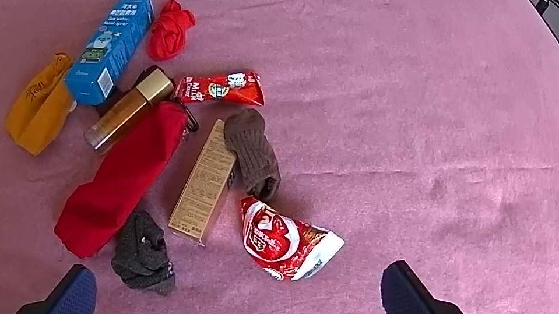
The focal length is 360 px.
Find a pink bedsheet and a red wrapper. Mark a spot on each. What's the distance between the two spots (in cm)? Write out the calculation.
Pink bedsheet: at (435, 130), depth ≈ 39.0 cm
Red wrapper: at (241, 85), depth ≈ 41.0 cm
Gap across the image ≈ 24.4 cm
Depth gap = 41.0 − 39.0 = 2.0 cm
Total distance = √(gap across the image² + depth gap²) = √(24.4² + 2.0²) = 24.5 cm
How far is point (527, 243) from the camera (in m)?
0.318
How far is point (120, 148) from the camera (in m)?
0.371
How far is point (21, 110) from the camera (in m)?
0.415
